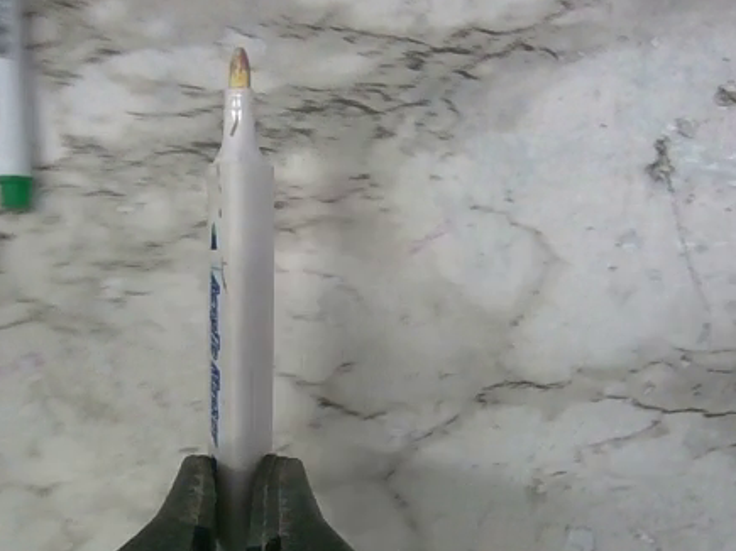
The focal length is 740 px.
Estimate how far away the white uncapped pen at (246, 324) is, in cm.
14.1
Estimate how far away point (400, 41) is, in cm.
16.6
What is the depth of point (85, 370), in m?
0.20
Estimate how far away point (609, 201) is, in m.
0.16
